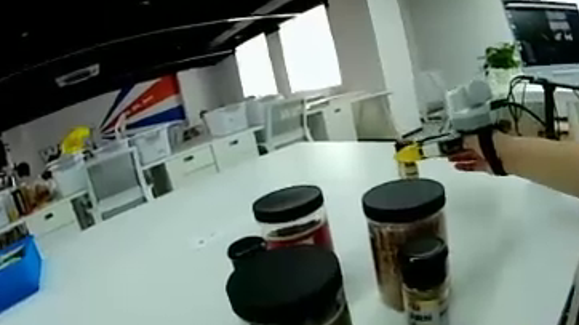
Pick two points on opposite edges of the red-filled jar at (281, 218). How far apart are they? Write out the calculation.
True size: about 7.9 cm
Opposite edges: (256, 218), (327, 218)
Size in pixels = 327 - 256 = 71 px
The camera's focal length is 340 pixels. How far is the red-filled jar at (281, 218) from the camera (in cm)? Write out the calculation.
Distance from the camera = focal length * true size / size in pixels = 340 * 7.9 / 71 = 37.8 cm
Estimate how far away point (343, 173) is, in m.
0.879
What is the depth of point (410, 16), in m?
4.944
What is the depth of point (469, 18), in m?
4.269
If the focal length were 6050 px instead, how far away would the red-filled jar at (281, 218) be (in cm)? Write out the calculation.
Distance from the camera = focal length * true size / size in pixels = 6050 * 7.9 / 71 = 673.2 cm
